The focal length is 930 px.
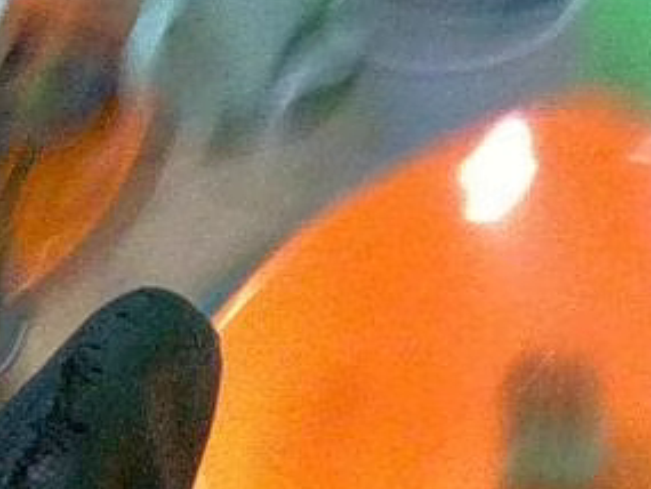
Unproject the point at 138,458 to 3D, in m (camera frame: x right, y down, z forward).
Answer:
(-0.015, 0.017, 0.078)

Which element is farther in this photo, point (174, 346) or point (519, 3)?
point (519, 3)

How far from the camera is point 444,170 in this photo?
26.0 centimetres

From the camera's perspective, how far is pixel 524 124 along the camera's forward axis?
26.5cm

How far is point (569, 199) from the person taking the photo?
25.7 cm

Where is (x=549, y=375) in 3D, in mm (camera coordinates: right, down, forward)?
(64, 38, 259)

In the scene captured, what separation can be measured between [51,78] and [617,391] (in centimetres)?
27.5

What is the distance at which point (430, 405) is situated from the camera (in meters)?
0.256

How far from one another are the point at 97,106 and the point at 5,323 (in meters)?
0.112

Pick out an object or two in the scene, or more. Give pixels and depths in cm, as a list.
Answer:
- fork [560, 449]: 24.9 cm

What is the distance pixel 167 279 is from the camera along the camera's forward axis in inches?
13.12

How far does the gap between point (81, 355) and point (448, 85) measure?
19.6cm

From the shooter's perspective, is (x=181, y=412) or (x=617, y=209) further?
(x=617, y=209)

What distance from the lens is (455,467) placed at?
250mm

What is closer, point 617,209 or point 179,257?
point 617,209

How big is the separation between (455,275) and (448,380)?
3.0cm

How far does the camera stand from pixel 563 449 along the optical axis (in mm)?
249

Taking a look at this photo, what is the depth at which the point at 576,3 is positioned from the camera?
0.924ft
